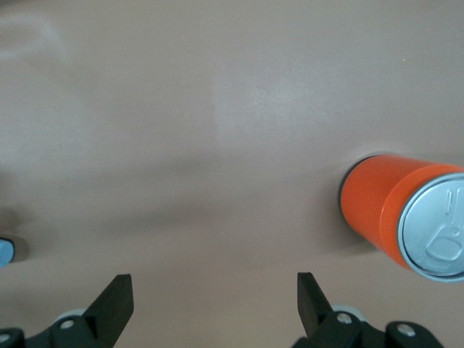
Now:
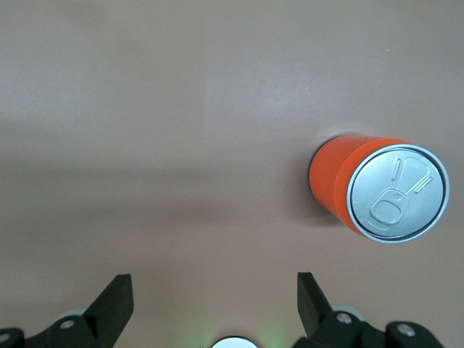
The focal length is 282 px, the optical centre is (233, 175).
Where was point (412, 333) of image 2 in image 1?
on the gripper
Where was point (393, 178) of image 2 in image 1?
[447, 212]
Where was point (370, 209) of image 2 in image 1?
[426, 246]
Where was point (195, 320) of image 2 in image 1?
out of view
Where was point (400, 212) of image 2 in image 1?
[460, 248]
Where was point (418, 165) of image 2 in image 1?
out of view
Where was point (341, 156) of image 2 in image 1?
[383, 187]
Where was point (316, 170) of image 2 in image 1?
[351, 197]
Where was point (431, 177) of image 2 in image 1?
out of view
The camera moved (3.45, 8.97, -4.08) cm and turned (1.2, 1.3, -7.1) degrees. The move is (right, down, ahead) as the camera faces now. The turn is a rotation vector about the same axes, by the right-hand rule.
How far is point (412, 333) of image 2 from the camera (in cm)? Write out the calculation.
Same point in image 1: it moves with the camera, so can't triangulate
Estimated depth: about 9.3 cm
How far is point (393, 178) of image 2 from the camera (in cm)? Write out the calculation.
Same point in image 1: (447, 212)
Lens distortion: small
Corrected for the turn = (447, 212) rotated by (-1.2, -1.3, 7.1) degrees = (431, 243)
Shift in y = 243 - 178 = 65 px
Pixels from centre = 243 - 175 = 68 px
Depth = (focal length * move down - pixels from centre * move ahead) / shift = (282 * 8.97 - 68 * (-4.08)) / 65 = (2529.54 - (-277.44)) / 65 = 2806.98 / 65 = 43.2 cm
